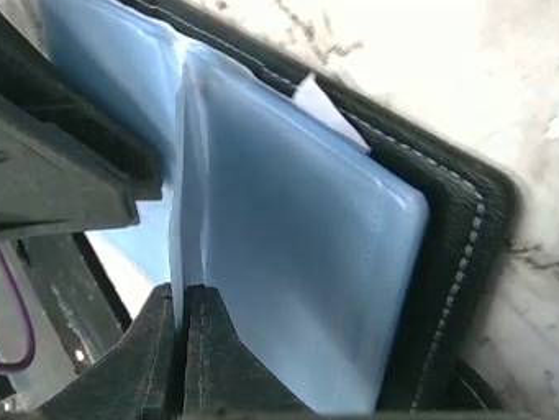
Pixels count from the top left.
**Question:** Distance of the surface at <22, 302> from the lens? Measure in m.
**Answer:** 0.457 meters

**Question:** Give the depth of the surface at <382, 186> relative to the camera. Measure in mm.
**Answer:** 112 millimeters

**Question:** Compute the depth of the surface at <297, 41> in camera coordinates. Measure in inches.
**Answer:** 5.1 inches

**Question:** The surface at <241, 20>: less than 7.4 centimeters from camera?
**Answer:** no

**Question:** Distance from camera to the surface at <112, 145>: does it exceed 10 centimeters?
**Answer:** yes

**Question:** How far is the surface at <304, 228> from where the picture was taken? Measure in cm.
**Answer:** 13.3 centimeters

